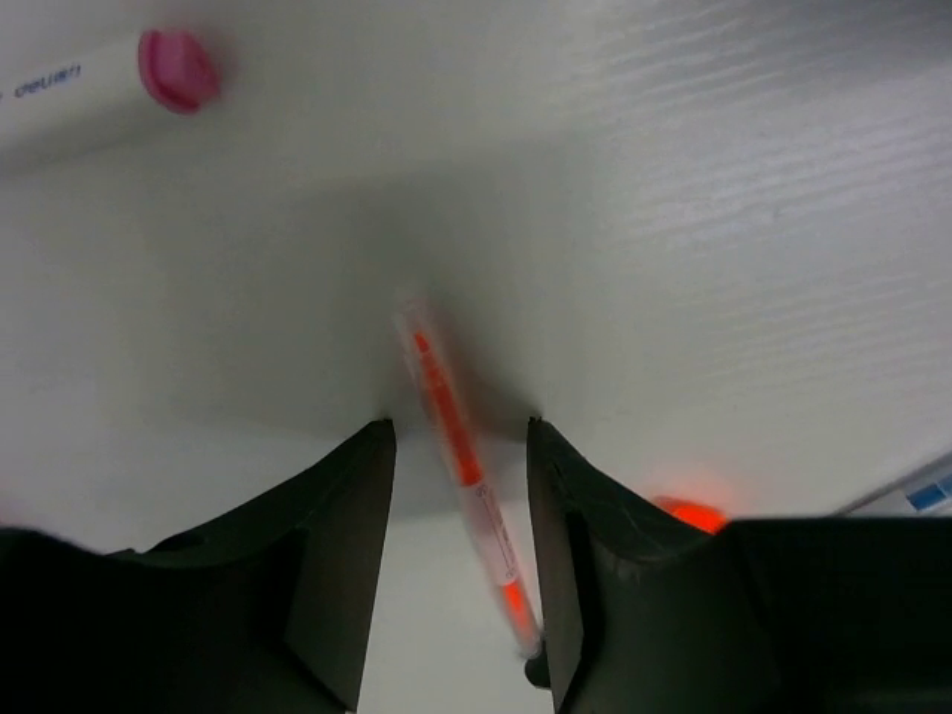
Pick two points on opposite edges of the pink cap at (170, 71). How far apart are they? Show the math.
Physical size ≈ 1.1 cm
Edge pixels: (144, 87), (205, 52)
Size in pixels = √((205 − 144)² + (87 − 52)²) = 70 px
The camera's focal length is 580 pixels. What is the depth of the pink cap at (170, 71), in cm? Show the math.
Distance = focal length × physical size / size in pixels = 580 × 1.1 / 70 = 9.1 cm
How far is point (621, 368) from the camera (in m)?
0.138
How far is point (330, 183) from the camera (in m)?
0.109
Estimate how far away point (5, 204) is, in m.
0.110
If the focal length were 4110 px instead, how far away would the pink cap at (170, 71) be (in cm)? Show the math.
Distance = focal length × physical size / size in pixels = 4110 × 1.1 / 70 = 64.6 cm
